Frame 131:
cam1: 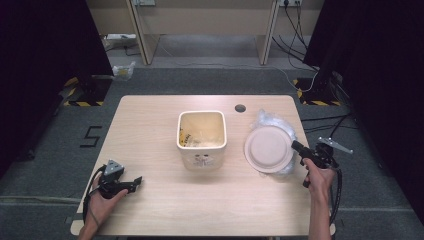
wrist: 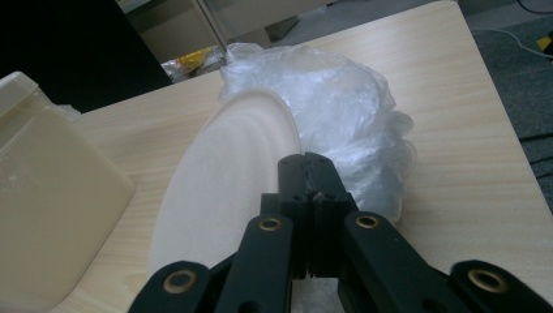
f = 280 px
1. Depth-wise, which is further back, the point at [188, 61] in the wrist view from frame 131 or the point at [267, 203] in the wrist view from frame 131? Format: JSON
{"value": "point at [188, 61] in the wrist view from frame 131"}
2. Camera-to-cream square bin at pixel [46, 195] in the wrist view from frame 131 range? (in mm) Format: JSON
{"value_mm": 230}
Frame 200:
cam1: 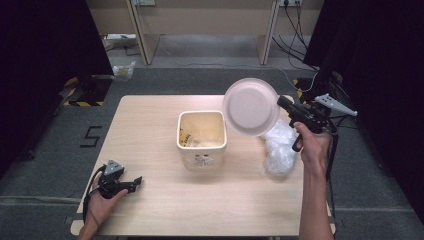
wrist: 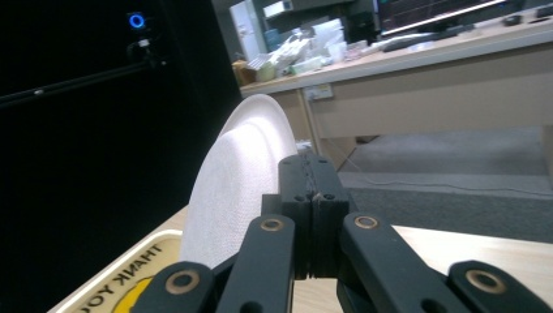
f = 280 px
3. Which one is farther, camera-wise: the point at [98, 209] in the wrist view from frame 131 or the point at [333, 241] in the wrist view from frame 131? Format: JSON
{"value": "point at [98, 209] in the wrist view from frame 131"}
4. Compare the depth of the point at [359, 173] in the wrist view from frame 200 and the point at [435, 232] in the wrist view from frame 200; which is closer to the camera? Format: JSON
{"value": "point at [435, 232] in the wrist view from frame 200"}
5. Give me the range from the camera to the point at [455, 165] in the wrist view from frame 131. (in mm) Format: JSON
{"value_mm": 177}
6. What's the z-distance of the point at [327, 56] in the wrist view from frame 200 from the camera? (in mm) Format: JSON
{"value_mm": 1776}
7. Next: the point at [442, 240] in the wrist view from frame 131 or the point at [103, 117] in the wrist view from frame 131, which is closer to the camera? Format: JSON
{"value": "point at [442, 240] in the wrist view from frame 131"}
